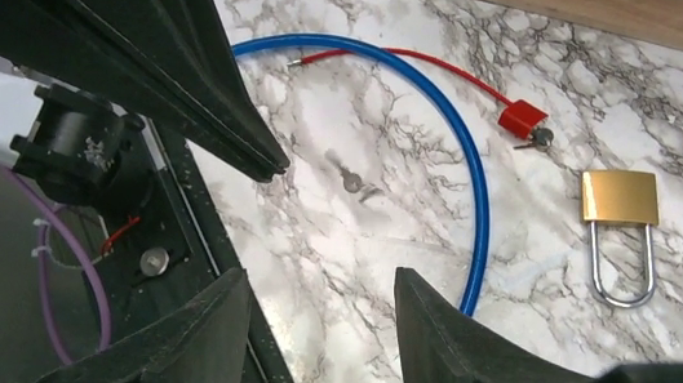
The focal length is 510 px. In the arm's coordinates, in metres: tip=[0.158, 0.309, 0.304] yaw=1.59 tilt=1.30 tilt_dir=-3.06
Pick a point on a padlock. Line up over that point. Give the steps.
Padlock: at (617, 197)
Spot straight below the gripper: (412, 380)
Gap right in the image ≈ 0.179 m
Gap up in the image ≈ 0.135 m
Image right, in the arm's axes = (cos(yaw), sin(yaw)) = (cos(1.59), sin(1.59)) = (-0.019, 1.000)
Image up, in the arm's axes = (-sin(yaw), cos(yaw)) = (-1.000, -0.019)
Move = gap right × image right + gap up × image up = 0.179 × (-0.019, 1.000) + 0.135 × (-1.000, -0.019) = (-0.138, 0.176) m
Goal = tip + move = (0.158, 0.309) + (-0.138, 0.176) = (0.020, 0.485) m
Length of the move = √((-0.138)² + 0.176²) = 0.224 m
Lined up before moving (within 0.02 m)? 0.224 ≥ 0.02, so no
